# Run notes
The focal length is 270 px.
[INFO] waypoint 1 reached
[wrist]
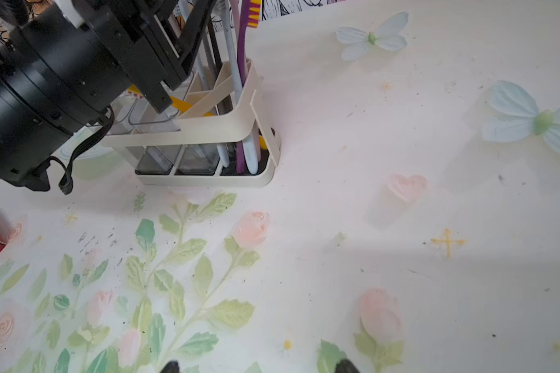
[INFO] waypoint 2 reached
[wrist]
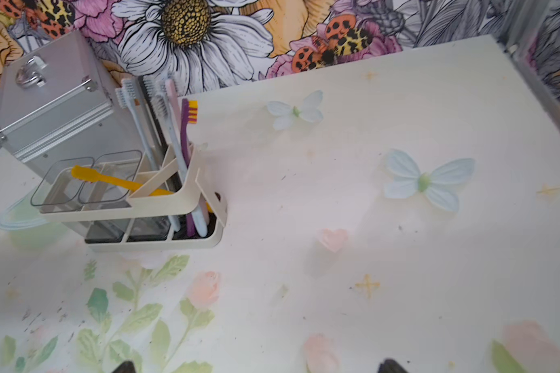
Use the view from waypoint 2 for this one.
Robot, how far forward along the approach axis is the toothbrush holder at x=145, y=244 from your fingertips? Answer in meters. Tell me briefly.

About 0.279m, forward only.

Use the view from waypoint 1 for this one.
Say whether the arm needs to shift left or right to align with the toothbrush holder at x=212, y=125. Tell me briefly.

Going by the photo, left.

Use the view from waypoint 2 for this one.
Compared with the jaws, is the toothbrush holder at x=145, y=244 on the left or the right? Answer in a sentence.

That's left.

